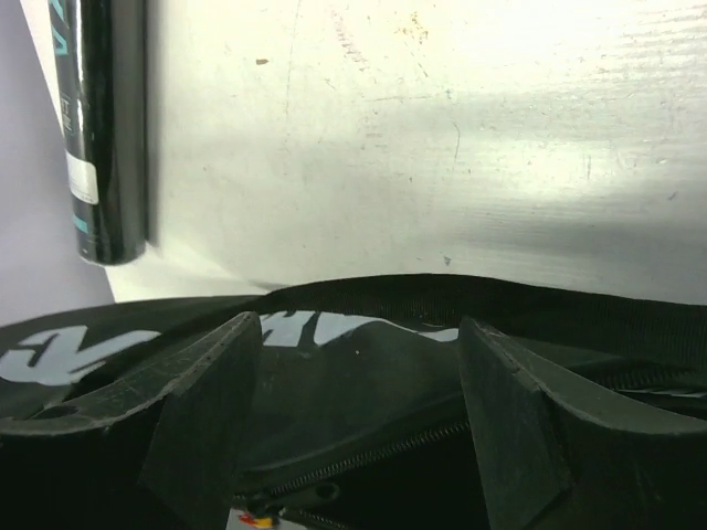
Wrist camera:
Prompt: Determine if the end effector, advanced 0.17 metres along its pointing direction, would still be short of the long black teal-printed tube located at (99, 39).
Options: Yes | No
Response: Yes

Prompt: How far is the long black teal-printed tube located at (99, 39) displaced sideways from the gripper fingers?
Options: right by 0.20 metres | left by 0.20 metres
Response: left by 0.20 metres

